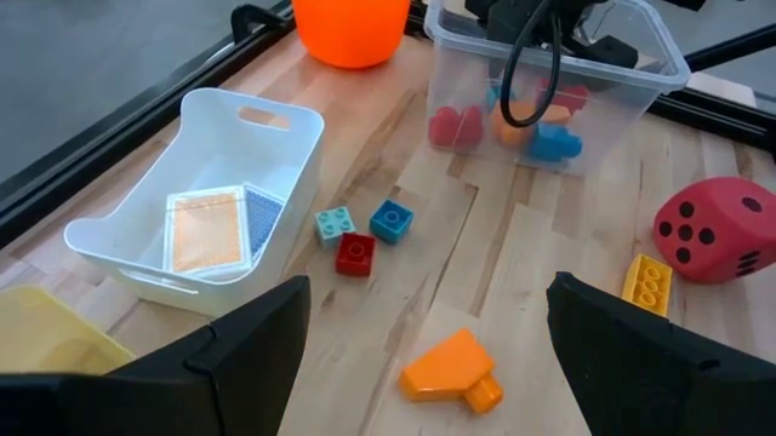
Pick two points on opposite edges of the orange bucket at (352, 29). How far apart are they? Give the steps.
Physical size ≈ 14.0 cm
Edges: (300, 33), (401, 33)
Size in pixels = 401 - 300 = 101 px
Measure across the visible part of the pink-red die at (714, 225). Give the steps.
Physical size ≈ 10.5 cm
Edges: (714, 178), (714, 282)
Size in pixels = 282 - 178 = 104 px
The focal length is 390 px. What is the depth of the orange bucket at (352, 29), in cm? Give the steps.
Depth = focal length × physical size / size in pixels = 390 × 14.0 / 101 = 54.1 cm
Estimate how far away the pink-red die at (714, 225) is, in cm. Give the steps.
Depth = focal length × physical size / size in pixels = 390 × 10.5 / 104 = 39.4 cm
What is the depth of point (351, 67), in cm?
55.2
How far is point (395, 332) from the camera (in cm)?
33.5
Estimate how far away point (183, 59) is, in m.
2.16
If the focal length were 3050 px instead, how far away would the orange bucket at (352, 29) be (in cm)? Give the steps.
Depth = focal length × physical size / size in pixels = 3050 × 14.0 / 101 = 422.8 cm
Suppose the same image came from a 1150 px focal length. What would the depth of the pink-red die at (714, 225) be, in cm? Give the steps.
Depth = focal length × physical size / size in pixels = 1150 × 10.5 / 104 = 116.1 cm
